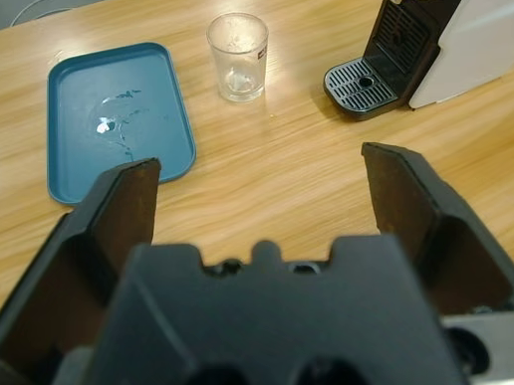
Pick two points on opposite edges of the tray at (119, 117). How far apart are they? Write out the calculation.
True size ~ 17.2 cm
Opposite edges: (47, 137), (182, 103)
Size in the image = sqrt((182 - 47)**2 + (137 - 103)**2) = 139 px
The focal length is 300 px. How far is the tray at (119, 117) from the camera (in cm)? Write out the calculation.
Distance = focal length * true size / size in the image = 300 * 17.2 / 139 = 37.1 cm
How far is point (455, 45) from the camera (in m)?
0.303
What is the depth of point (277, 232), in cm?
32.3
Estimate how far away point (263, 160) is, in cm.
36.5
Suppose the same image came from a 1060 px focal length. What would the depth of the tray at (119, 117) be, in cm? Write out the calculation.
Distance = focal length * true size / size in the image = 1060 * 17.2 / 139 = 131.2 cm
